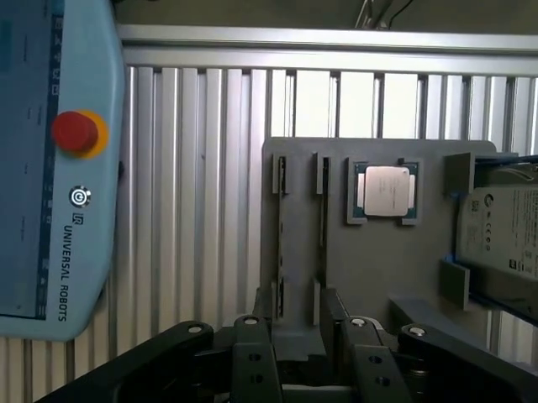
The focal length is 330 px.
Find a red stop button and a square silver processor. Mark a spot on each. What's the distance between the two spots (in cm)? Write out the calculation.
Red stop button: at (76, 133), depth ≈ 23.9 cm
Square silver processor: at (387, 184), depth ≈ 27.9 cm
Difference in the image plane ≈ 24.3 cm
Depth difference = 27.9 - 23.9 = 4.0 cm
Straight-line distance = √(difference in the image plane² + depth difference²) = √(24.3² + 4.0²) = 24.6 cm
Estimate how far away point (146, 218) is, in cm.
30.3
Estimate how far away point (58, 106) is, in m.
0.26
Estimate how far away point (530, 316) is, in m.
0.21
